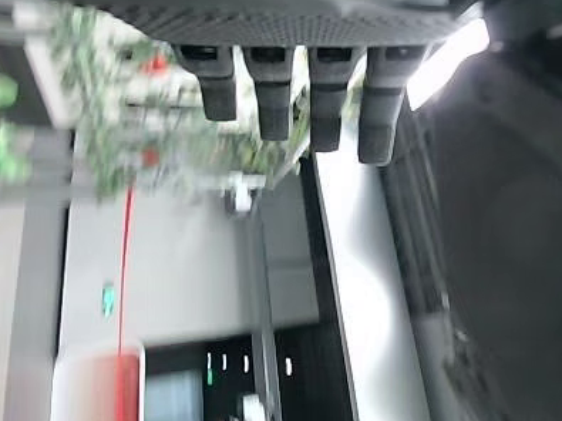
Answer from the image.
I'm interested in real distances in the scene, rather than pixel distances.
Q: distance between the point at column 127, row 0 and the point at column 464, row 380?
12.9 cm
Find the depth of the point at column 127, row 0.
6.3 cm
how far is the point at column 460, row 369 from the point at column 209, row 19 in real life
11.7 cm
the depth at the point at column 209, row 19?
7.3 cm
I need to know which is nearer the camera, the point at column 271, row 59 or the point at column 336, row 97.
The point at column 271, row 59
